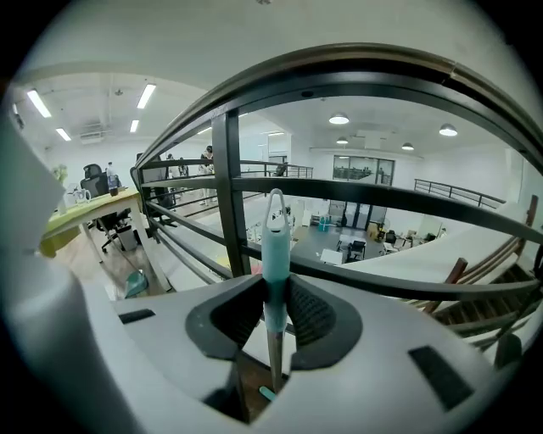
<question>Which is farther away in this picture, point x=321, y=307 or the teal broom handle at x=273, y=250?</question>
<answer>teal broom handle at x=273, y=250</answer>
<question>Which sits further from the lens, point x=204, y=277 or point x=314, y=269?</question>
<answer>point x=204, y=277</answer>
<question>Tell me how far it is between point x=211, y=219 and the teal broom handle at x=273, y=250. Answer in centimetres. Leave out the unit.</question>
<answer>205.7</answer>
